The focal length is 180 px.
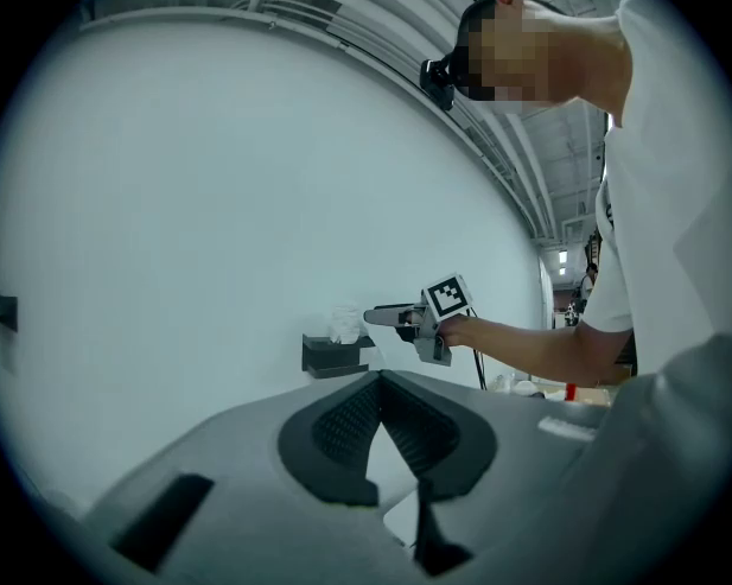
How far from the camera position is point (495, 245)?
4.062ft

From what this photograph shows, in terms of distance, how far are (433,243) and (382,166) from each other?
0.393 metres

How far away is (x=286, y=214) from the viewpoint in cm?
42.7

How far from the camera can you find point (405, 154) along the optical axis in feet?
2.338

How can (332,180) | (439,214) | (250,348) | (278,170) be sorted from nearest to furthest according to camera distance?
(250,348), (278,170), (332,180), (439,214)

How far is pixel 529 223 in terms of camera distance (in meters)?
2.306

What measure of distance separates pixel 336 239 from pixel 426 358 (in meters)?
0.392

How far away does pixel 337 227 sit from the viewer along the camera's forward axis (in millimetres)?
506

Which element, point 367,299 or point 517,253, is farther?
point 517,253

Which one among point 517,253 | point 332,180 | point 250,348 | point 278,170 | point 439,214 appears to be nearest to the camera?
point 250,348

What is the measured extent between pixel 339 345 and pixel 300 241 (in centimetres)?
28.3

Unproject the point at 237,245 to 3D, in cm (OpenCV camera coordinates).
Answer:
(-30.2, -11.0, 36.3)

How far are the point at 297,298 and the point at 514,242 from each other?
7.575ft

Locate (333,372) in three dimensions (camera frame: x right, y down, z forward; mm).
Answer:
(-76, 188, 401)

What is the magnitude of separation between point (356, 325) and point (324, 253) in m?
0.218

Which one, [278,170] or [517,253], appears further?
[517,253]

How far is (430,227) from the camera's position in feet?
2.454

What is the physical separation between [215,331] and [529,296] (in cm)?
308.1

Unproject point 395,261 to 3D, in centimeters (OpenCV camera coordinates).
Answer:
(10.4, -10.9, 61.8)

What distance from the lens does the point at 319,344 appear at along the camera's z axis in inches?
14.68

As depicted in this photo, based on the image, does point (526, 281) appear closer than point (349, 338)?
No

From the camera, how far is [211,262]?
33.0 centimetres

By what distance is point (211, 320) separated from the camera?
1.068ft
